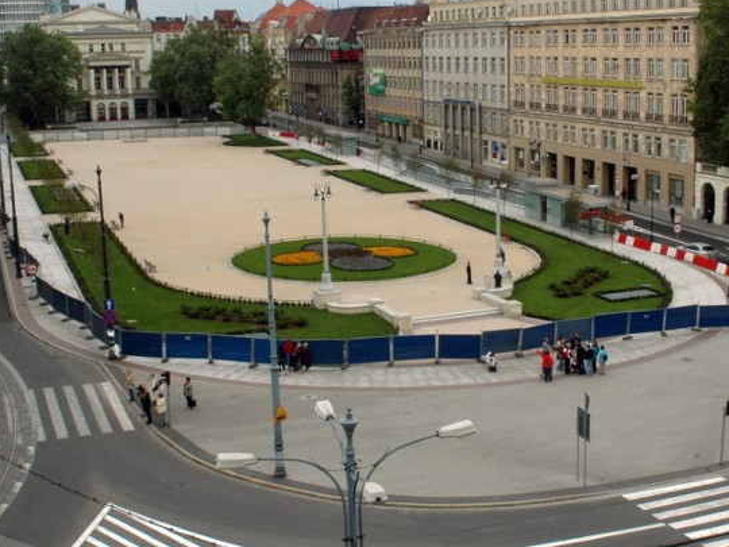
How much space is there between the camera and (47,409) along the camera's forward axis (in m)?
35.6

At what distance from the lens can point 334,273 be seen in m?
54.9

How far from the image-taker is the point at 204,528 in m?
26.3

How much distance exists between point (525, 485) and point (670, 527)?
4.27 m

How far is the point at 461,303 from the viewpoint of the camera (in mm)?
48499

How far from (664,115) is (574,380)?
45.0 metres

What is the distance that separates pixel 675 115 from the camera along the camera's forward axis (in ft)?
248

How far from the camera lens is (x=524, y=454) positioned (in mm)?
30338

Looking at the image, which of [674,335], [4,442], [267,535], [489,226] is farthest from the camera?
[489,226]

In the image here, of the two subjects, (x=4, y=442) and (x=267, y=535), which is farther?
(x=4, y=442)

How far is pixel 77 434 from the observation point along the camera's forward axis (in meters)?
33.2

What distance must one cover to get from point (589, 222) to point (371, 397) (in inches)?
1333

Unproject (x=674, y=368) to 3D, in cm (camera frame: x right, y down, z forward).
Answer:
(1176, 359, 3859)

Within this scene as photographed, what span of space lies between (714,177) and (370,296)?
33.6 metres

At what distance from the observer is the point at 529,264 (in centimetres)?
5715

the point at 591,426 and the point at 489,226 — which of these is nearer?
the point at 591,426

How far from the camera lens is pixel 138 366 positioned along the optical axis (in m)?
40.4

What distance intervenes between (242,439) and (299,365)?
24.1 ft

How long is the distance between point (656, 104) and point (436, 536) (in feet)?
196

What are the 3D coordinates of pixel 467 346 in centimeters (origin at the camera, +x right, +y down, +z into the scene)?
(402, 284, 3996)

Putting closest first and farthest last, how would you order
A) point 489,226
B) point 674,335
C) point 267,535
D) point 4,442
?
point 267,535 < point 4,442 < point 674,335 < point 489,226

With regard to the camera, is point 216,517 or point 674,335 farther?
point 674,335

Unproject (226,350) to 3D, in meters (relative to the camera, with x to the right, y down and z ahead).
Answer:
(-5.39, 3.00, 40.62)
